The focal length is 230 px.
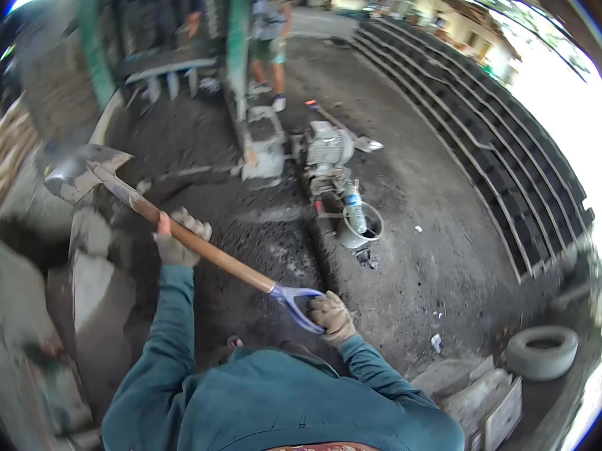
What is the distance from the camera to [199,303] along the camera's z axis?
1.372 metres

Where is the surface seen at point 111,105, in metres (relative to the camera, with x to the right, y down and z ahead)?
(-0.873, -0.566, 0.690)

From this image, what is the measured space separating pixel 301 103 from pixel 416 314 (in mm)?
2224

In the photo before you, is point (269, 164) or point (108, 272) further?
point (269, 164)

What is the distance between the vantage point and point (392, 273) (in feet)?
4.740

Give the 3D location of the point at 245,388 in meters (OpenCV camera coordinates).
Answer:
(-0.068, 0.204, 0.232)

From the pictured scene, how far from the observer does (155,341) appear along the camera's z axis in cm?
33.6

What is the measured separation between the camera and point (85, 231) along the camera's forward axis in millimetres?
888

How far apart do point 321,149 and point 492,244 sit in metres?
1.970

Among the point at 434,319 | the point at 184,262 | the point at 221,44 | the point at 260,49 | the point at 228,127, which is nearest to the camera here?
the point at 184,262

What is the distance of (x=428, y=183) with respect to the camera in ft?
6.290

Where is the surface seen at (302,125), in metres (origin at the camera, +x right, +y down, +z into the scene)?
(0.017, -0.941, 2.041)

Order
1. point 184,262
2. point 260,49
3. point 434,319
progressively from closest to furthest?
1. point 184,262
2. point 434,319
3. point 260,49

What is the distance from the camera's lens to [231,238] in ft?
5.048

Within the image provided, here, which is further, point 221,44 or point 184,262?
point 221,44

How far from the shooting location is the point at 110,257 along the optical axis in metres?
1.017

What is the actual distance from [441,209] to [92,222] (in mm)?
2649

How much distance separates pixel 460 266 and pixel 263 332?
1.626 meters

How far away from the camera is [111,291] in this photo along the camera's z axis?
871 mm

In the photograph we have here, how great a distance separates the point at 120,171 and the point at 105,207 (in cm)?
92.6

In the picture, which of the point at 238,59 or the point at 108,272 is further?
the point at 108,272

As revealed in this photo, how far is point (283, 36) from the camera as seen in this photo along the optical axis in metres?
1.622

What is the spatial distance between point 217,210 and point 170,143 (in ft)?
2.854
